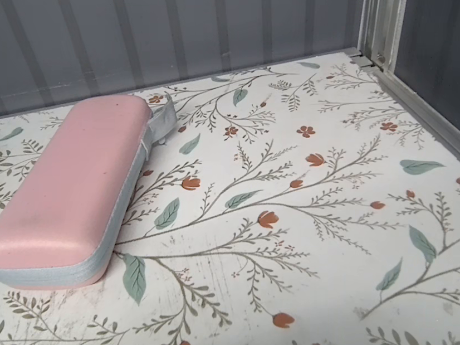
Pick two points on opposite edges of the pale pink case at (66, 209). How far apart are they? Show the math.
Real span ≈ 16.9 cm
Opposite edges: (29, 288), (121, 95)
Apparent span = sqrt((121 - 29)^2 + (288 - 95)^2) = 214 px
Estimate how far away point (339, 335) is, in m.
0.211
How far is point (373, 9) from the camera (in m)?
0.465
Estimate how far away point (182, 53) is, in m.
0.456
